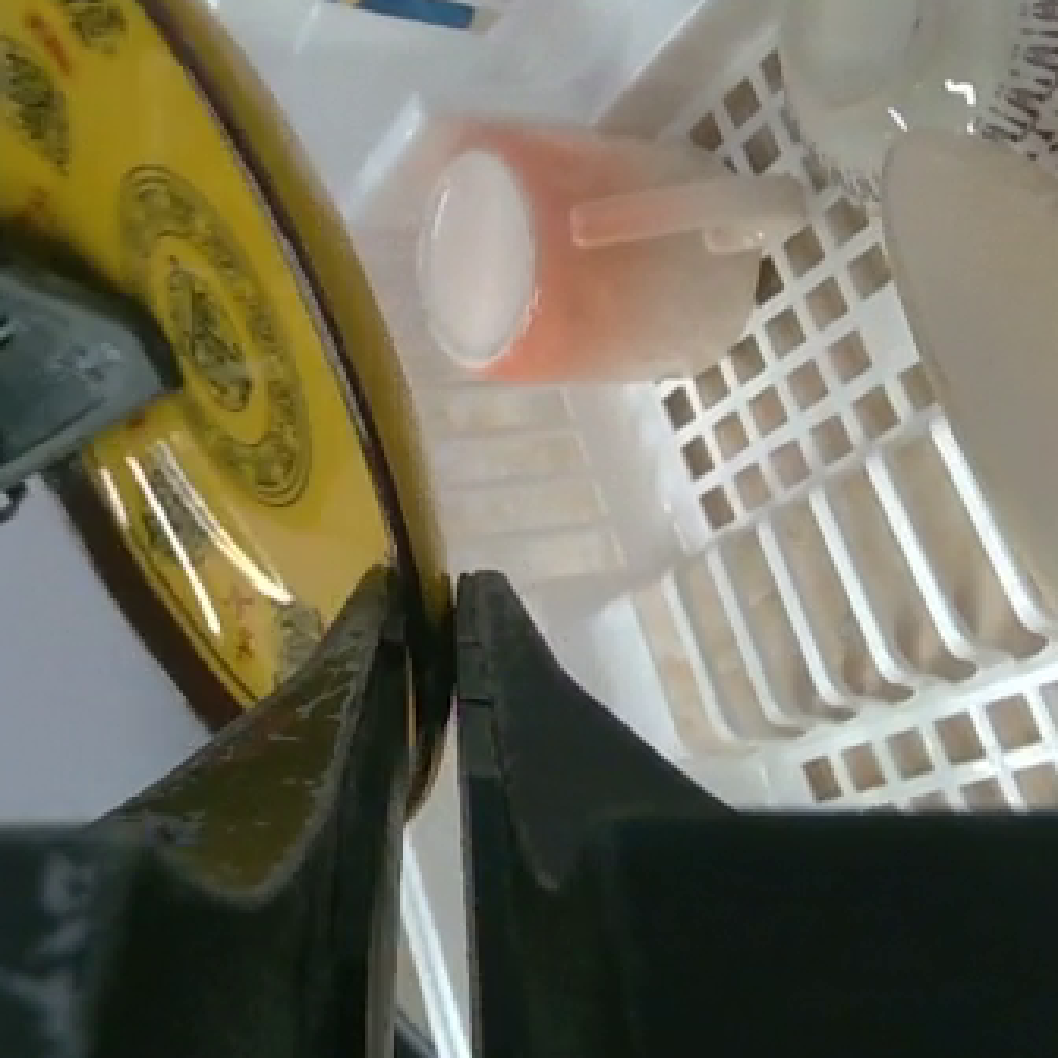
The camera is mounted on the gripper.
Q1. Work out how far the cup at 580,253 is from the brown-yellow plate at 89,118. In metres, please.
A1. Approximately 0.217 metres.

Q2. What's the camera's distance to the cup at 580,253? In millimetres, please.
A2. Approximately 382 millimetres.

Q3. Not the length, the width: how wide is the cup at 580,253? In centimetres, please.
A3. Approximately 8.0 centimetres.

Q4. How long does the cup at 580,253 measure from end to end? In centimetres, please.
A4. Approximately 11.6 centimetres.

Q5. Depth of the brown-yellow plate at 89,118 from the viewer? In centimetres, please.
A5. Approximately 18.5 centimetres.

